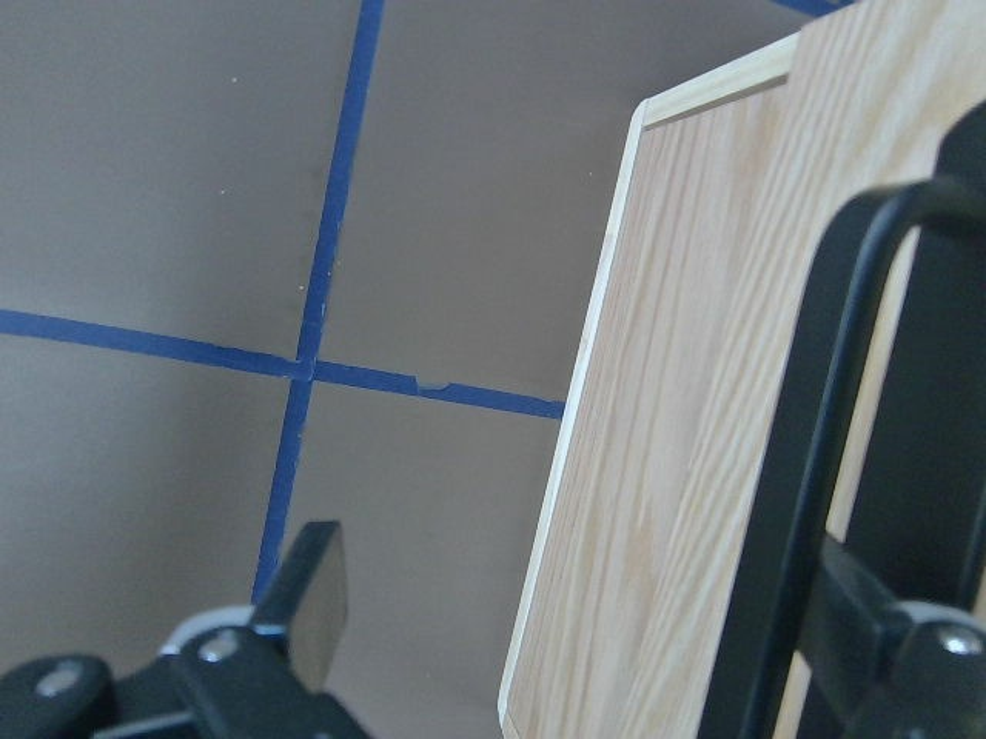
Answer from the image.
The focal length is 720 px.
The handle at <786, 464> sits 12 centimetres from the camera.
Relative to the jaws, the side-to-side position of the handle at <786, 464> is 4 centimetres to the right.
